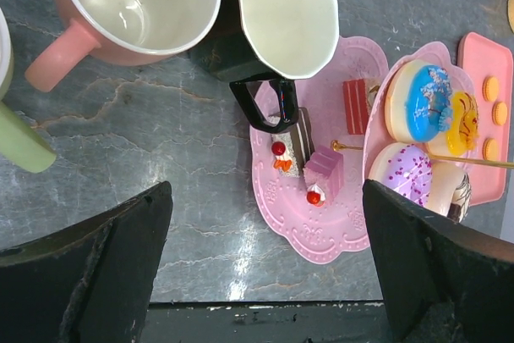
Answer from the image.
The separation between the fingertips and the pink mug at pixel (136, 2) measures 194mm.
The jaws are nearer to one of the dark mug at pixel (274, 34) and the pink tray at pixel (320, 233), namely the dark mug.
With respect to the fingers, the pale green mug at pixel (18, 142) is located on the left.
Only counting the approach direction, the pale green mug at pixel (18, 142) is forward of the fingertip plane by 19mm.
